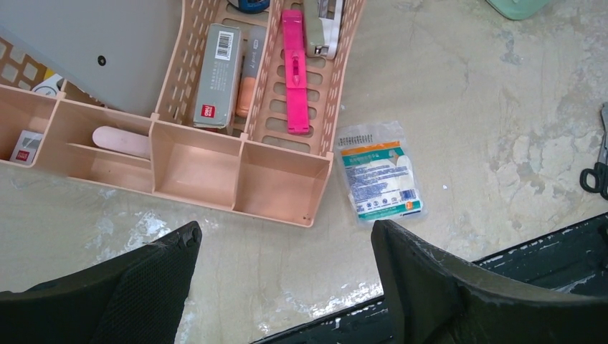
How much further along its pointing direction must the tool tip go to reach the level of the gauze packet? Use meters. Roughly is fine. -> about 0.16 m
Moving forward 0.3 m along where it's aimed, does the hand stay short of the grey box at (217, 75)? Return a boolean. -> false
Which way to the grey box from the tool tip, left or right? -> left
The gauze packet sideways from the fingers: how far? Use meters. Roughly is fine. -> 0.09 m right
